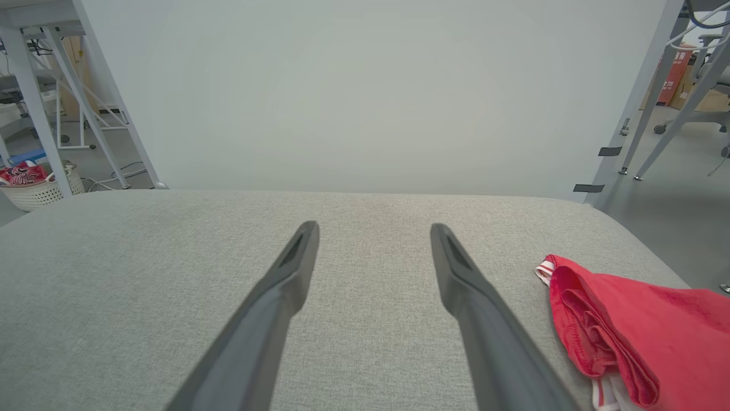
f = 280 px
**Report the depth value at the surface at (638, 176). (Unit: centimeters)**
145.5 centimeters

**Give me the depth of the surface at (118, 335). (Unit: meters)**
0.268 meters

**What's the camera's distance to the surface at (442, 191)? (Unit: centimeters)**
71.6 centimeters

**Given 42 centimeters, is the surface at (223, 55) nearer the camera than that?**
no

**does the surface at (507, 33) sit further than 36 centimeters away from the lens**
yes

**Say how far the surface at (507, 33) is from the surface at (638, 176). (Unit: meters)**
1.541 meters

